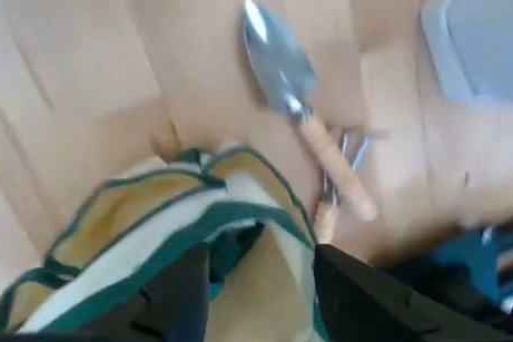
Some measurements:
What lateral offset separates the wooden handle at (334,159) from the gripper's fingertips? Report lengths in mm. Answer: right by 62
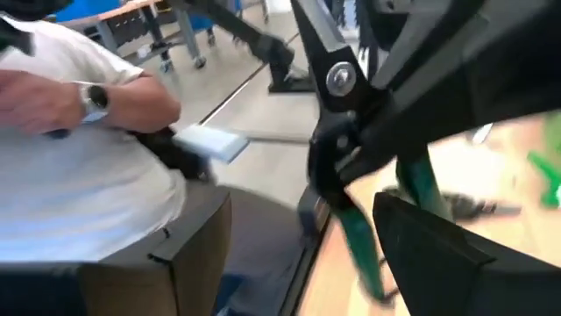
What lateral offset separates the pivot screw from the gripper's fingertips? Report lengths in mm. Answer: right by 8
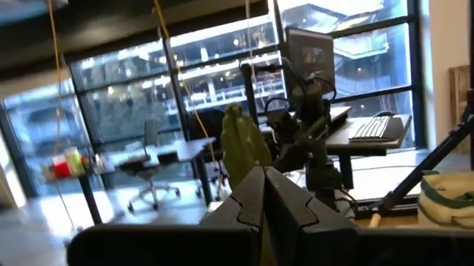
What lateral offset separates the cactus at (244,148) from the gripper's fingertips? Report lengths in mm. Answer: left by 4
